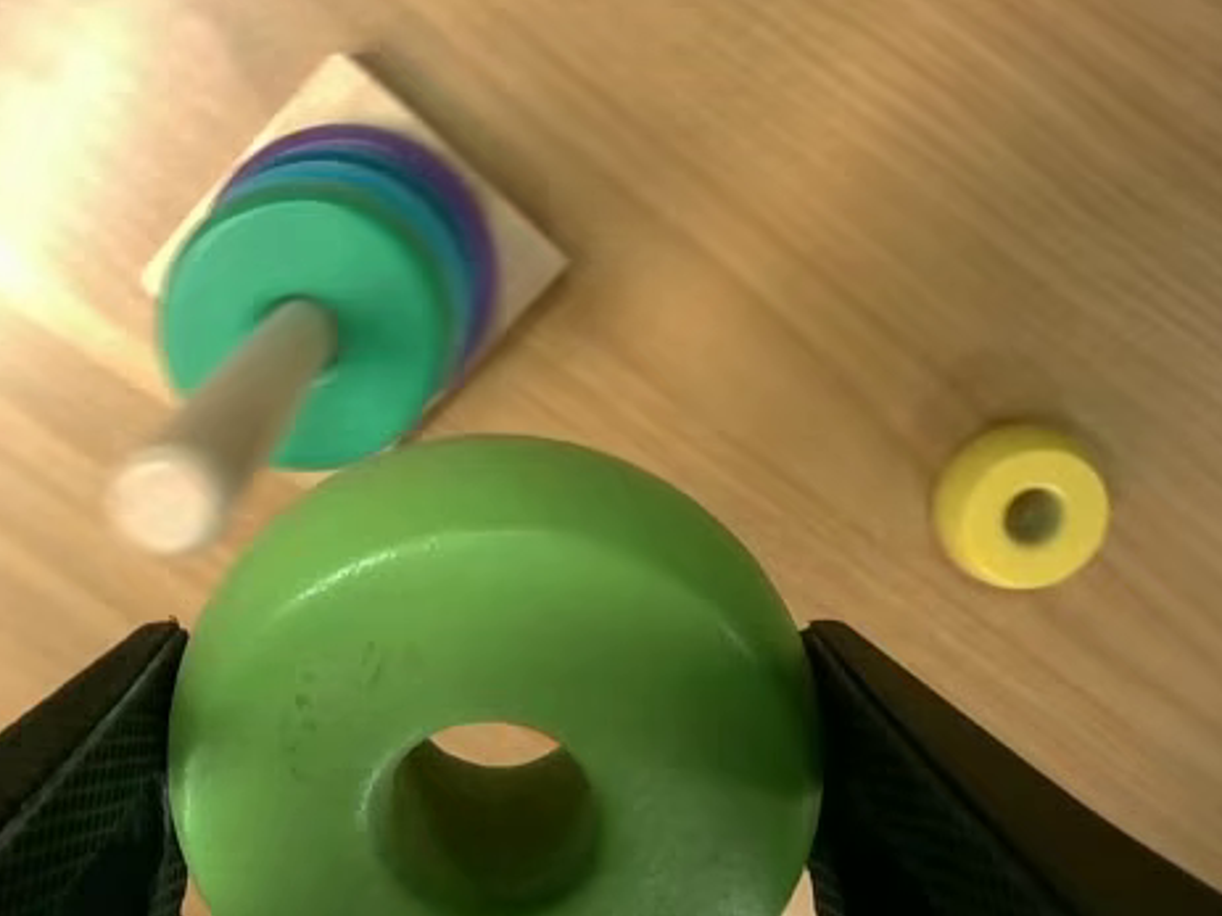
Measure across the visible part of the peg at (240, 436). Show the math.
Physical size ≈ 1.5 cm
Endpoints: (194, 392), (268, 463)
Size in the image = √((268 - 194)² + (463 - 392)²) = 103 px
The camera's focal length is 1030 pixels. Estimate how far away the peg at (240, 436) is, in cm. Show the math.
Depth = focal length × physical size / size in the image = 1030 × 1.5 / 103 = 15.0 cm
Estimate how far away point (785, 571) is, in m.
0.32
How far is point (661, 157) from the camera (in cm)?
29.3
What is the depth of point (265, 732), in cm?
7.7
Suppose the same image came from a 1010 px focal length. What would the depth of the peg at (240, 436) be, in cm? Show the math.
Depth = focal length × physical size / size in the image = 1010 × 1.5 / 103 = 14.7 cm
